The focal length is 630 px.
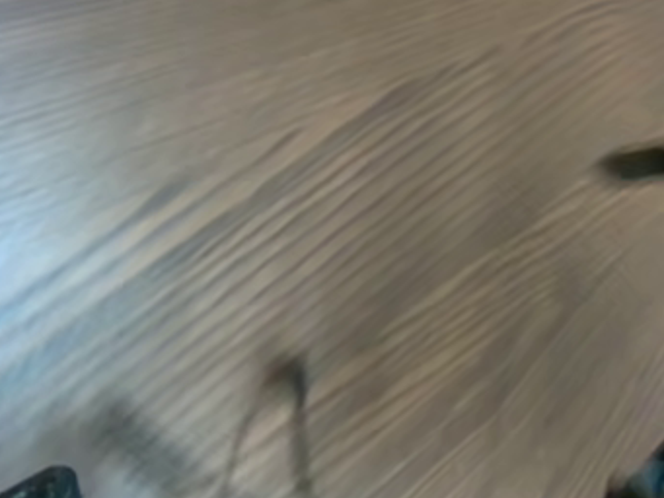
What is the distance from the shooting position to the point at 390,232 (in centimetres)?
37.0

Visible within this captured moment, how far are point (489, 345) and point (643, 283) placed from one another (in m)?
0.202

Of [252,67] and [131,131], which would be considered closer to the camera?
[131,131]

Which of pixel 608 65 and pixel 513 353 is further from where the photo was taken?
pixel 608 65

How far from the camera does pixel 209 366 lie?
29.7cm

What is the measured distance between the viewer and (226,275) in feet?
1.010

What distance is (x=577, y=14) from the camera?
1.689 ft

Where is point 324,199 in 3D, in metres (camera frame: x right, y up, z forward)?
(-0.004, 0.026, 0.347)

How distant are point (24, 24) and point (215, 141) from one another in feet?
0.299

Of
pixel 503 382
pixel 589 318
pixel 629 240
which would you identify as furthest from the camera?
pixel 629 240

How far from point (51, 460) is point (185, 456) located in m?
0.055

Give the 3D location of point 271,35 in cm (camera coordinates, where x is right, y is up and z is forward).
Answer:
(-3.1, 11.2, 34.3)

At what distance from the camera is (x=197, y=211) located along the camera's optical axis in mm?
305

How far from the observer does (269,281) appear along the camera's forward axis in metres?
0.320

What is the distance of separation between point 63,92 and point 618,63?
458 millimetres

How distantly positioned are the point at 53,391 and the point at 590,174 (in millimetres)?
414

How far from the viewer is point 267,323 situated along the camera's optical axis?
31.7 cm

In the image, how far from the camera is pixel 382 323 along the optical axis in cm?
35.6

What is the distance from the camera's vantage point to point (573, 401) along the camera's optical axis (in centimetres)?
44.5

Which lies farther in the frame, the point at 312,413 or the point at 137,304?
the point at 312,413

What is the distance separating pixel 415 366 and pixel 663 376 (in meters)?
0.283

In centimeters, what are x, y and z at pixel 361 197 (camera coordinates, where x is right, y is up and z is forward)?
(1.7, 2.9, 36.1)

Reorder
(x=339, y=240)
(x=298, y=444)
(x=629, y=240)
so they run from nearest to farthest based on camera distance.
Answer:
1. (x=298, y=444)
2. (x=339, y=240)
3. (x=629, y=240)
